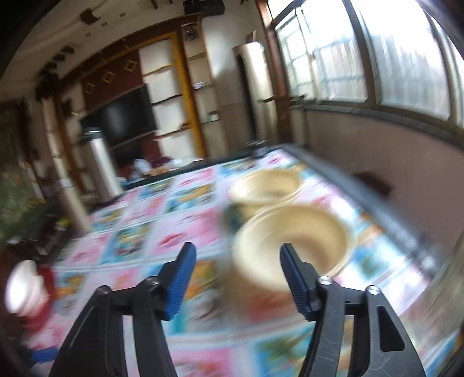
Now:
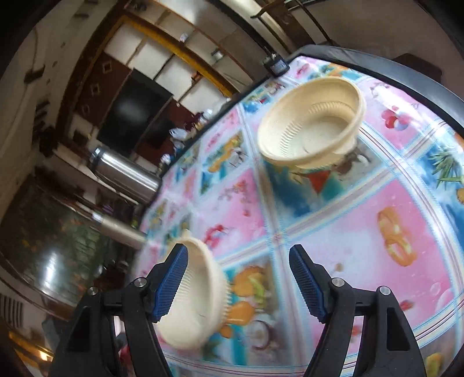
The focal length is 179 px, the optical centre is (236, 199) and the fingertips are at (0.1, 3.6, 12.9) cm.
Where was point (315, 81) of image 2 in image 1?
[279, 171]
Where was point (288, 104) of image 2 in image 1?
[258, 177]
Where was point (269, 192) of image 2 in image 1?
[229, 223]
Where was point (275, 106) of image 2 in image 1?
[248, 175]
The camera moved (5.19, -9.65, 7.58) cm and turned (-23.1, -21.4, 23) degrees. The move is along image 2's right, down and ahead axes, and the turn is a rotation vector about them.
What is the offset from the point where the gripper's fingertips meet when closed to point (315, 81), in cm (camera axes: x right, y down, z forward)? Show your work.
Same point in image 1: (279, 171)
Lens distortion: too large to triangulate
Depth ≈ 19.3 cm
Right of the camera ≈ 11.3 cm
Down from the camera ≈ -16.7 cm
Offset = (right, down, depth) - fingertips = (11.3, -16.7, 19.3) - (0.1, 3.6, 12.9) = (11.2, -20.3, 6.4) cm
Between the fingers? no
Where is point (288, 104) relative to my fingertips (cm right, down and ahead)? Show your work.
Same point in image 1: (258, 177)
Lens distortion: too large to triangulate
Depth ≈ 23.5 cm
Right of the camera ≈ 8.0 cm
Down from the camera ≈ -14.4 cm
Offset = (right, down, depth) - fingertips = (8.0, -14.4, 23.5) - (0.1, 3.6, 12.9) = (7.9, -18.0, 10.6) cm
Between the fingers? no
